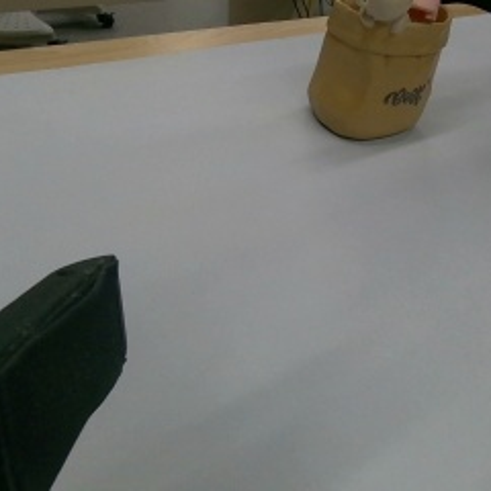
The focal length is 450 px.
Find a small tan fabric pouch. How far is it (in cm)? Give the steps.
Pixel: (369, 86)
Edges: (321, 50), (431, 82)
Span in pixels = sqrt((431 - 321)^2 + (82 - 50)^2) = 115 px
Physical span ≈ 7.6 cm
Distance from the camera = focal length * physical span / span in pixels = 450 * 7.6 / 115 = 29.7 cm
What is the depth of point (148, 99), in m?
0.317
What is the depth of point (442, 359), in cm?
18.7
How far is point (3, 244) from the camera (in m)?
0.206
